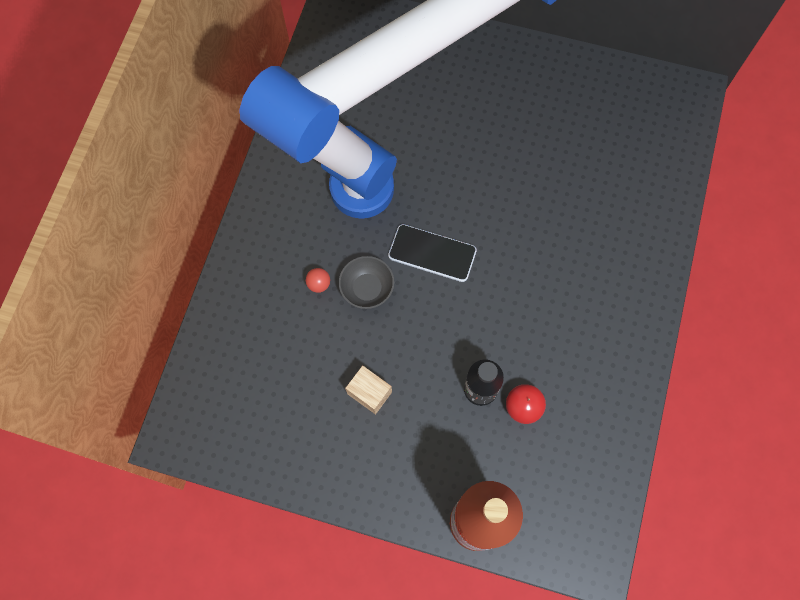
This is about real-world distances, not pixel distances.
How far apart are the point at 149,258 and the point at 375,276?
1.345ft

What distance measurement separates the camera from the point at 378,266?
1455 mm

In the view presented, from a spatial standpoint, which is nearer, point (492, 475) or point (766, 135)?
point (492, 475)

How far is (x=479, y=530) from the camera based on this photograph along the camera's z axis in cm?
108.1

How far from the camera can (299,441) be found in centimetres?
138.0

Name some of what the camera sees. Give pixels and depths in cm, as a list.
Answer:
- phone (432, 253): 147.1 cm
- bowl (366, 282): 146.0 cm

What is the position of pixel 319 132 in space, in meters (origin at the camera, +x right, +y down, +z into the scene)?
(-0.105, -0.219, 1.078)

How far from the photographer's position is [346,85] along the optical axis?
1.08 metres

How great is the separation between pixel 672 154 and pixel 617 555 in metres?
0.73

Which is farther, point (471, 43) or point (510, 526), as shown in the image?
point (471, 43)

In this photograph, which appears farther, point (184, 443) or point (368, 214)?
point (368, 214)

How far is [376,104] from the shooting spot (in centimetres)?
157.5

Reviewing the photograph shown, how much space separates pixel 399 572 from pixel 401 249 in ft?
3.02

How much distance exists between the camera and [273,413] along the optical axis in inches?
54.90

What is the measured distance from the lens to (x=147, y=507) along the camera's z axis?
2.06m

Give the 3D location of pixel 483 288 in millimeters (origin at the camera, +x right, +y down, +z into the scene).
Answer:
(147, -20, 1459)

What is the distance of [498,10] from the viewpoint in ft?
3.90

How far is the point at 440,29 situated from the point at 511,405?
596mm
